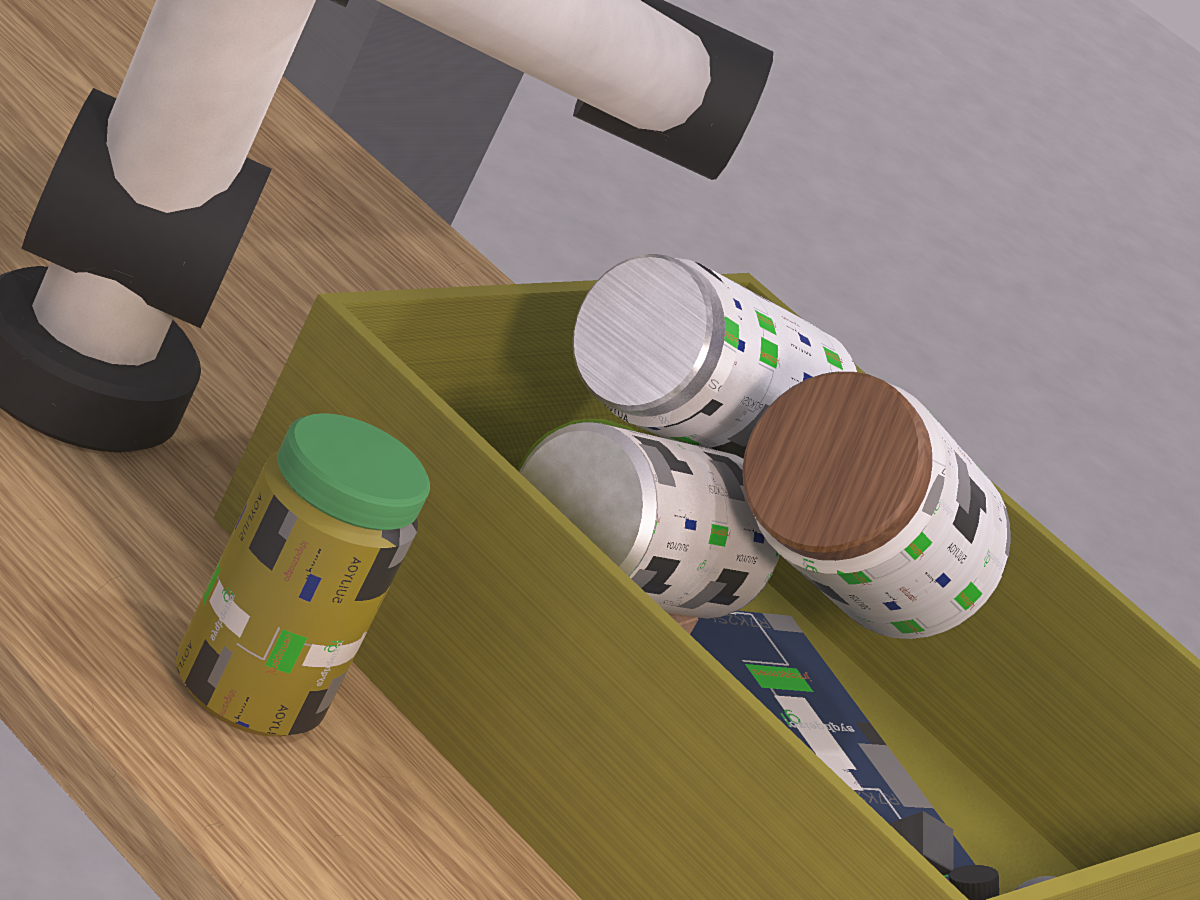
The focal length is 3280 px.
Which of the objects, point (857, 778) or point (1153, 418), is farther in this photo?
point (1153, 418)

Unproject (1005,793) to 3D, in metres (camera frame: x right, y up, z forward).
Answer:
(0.190, -0.161, 1.533)

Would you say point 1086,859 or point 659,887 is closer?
point 659,887

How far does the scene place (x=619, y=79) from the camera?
1.651m

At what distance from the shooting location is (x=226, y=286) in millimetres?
1632

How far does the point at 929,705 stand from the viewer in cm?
155.7

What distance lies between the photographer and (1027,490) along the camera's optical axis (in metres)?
4.091

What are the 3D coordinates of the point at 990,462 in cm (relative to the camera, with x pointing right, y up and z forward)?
(49.0, -1.6, 411.4)

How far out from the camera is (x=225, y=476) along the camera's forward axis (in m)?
1.475

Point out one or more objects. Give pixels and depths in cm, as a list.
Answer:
- cap [976, 881]: 138.6 cm

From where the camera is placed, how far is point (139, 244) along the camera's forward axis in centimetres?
140.2

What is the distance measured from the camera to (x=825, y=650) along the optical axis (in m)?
1.581

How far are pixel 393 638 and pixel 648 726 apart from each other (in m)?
0.140

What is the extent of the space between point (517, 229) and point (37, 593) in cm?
276.8

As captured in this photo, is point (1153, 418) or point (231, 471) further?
point (1153, 418)

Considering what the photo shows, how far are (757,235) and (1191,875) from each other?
3112mm

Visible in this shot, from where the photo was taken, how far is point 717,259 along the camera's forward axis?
14.036 feet

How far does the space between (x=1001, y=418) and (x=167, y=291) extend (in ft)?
9.588
